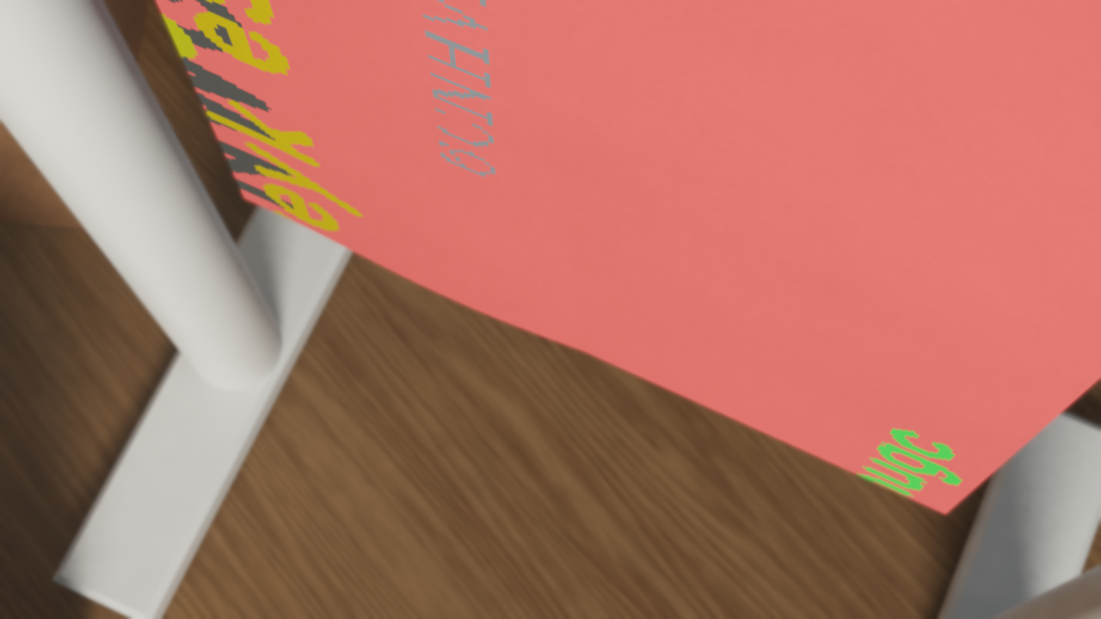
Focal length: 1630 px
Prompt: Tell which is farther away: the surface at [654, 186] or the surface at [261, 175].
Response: It would be the surface at [261, 175].

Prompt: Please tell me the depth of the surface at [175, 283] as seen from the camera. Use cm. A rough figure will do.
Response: The depth is 37 cm.

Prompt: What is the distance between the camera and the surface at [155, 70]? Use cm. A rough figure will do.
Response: Depth: 51 cm.

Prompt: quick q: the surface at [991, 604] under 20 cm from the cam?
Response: No

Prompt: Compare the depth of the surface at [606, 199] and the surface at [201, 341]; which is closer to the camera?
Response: The surface at [606, 199] is nearer.

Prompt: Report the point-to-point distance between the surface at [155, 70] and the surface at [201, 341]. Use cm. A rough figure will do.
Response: I'd say 13 cm.

